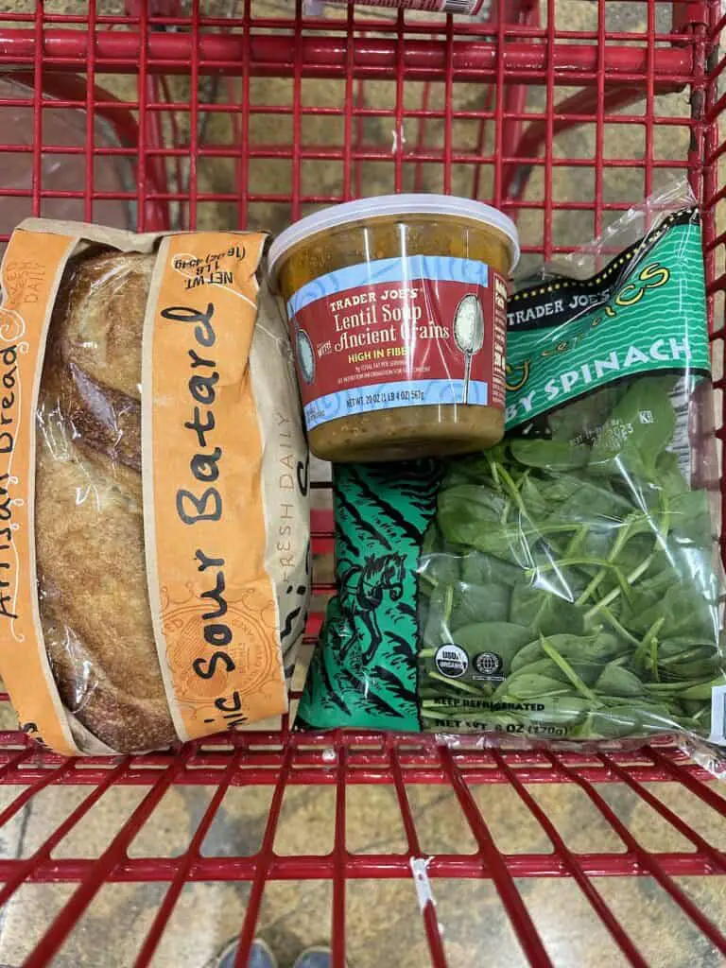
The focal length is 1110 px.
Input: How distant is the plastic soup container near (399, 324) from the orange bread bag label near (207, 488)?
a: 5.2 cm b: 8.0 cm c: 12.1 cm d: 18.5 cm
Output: c
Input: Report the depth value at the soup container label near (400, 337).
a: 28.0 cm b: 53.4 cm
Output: b
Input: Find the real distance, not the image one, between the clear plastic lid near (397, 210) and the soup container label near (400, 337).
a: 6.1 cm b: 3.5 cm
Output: a
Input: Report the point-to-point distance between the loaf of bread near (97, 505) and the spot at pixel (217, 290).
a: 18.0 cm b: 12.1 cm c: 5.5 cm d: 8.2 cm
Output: b
